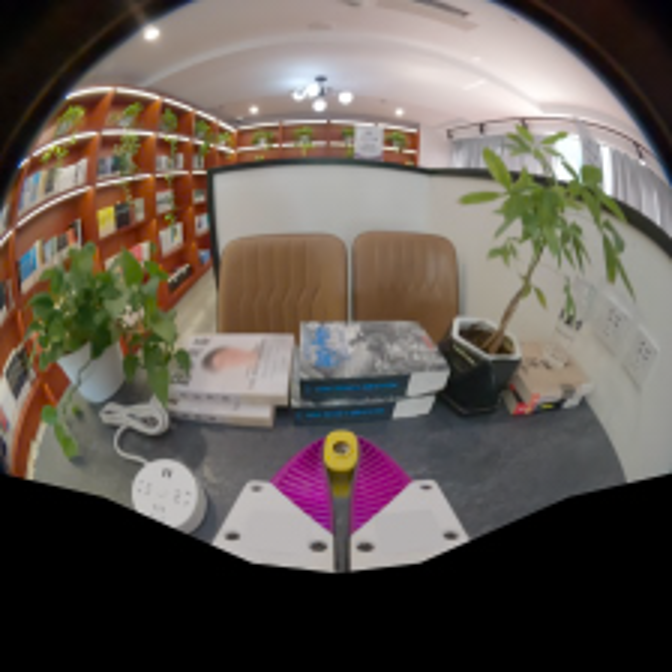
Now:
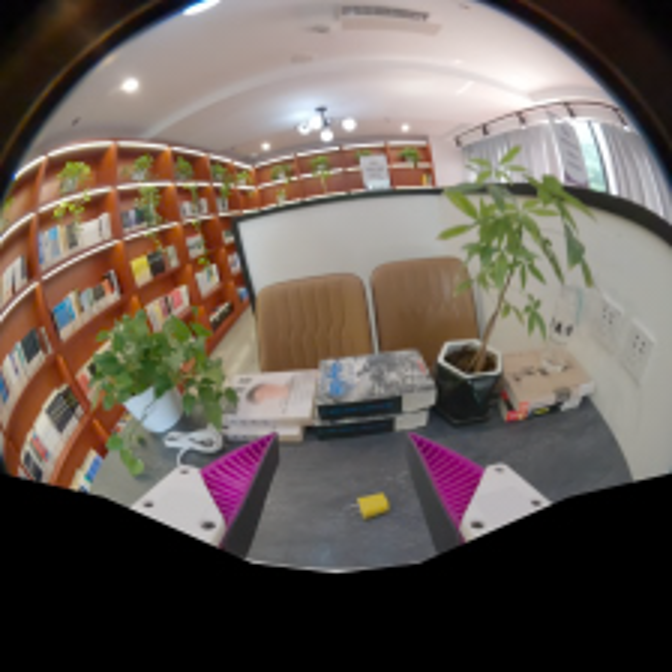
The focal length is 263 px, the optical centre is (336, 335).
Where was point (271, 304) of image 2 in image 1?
[238, 259]
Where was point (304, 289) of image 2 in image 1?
[278, 245]
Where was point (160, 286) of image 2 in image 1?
[122, 240]
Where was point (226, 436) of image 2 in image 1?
[173, 414]
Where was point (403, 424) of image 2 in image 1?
[403, 411]
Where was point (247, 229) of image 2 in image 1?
[223, 182]
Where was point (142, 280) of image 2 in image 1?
[105, 232]
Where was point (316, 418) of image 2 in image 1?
[295, 396]
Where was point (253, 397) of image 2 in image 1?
[211, 363]
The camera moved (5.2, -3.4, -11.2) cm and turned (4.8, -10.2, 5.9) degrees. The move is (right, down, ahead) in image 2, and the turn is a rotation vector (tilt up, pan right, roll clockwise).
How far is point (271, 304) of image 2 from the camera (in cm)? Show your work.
In image 1: (238, 259)
Lens distortion: too large to triangulate
Estimated depth: about 93.3 cm
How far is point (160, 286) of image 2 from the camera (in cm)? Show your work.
In image 1: (122, 240)
Lens distortion: too large to triangulate
Estimated depth: about 206.2 cm
